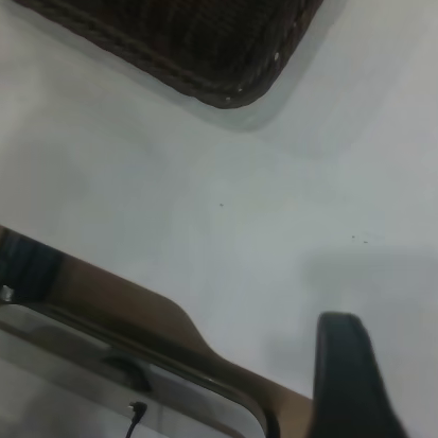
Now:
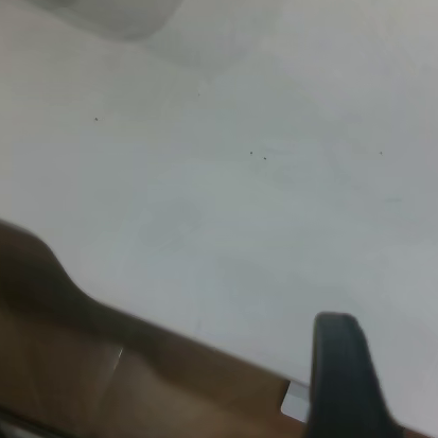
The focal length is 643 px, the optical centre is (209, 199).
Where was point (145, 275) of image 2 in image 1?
[266, 342]
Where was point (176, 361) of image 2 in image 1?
hidden
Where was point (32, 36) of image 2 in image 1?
[164, 133]
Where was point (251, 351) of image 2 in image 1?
hidden
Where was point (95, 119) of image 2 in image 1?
[220, 207]
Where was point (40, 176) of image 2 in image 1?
[178, 258]
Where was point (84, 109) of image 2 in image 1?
[210, 198]
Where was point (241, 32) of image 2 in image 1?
[346, 120]
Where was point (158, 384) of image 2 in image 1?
hidden
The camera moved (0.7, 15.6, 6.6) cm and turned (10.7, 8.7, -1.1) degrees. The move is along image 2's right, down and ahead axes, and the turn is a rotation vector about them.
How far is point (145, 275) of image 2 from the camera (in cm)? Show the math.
In image 1: (266, 342)
Lens distortion: small
Corrected for the turn = (266, 342) rotated by (-10.7, -8.7, 1.1) degrees = (164, 475)
Disparity in y = 475 - 275 = 200 px
Pixels from centre = 475 - 199 = 276 px
Depth = (focal length × move down - pixels from centre × move ahead) / disparity = (643 × 15.6 - 276 × 6.6) / 200 = (10030.8 - 1821.6) / 200 = 8209.2 / 200 = 41.0 cm
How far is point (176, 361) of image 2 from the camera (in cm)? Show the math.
In image 1: hidden, so can't triangulate
Estimated depth ≈ 131.6 cm
